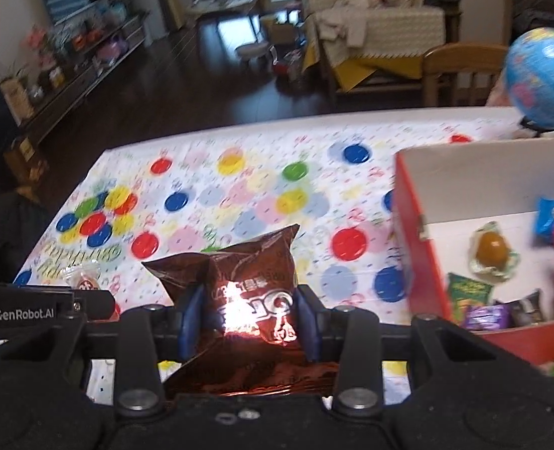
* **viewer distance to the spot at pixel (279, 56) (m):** 2.68
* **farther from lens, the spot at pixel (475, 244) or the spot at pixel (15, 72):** spot at pixel (15, 72)
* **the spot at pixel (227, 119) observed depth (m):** 2.26
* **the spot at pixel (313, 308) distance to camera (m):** 0.11
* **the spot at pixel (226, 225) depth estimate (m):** 0.48
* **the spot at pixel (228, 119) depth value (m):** 2.26
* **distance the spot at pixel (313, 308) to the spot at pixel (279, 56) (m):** 2.89
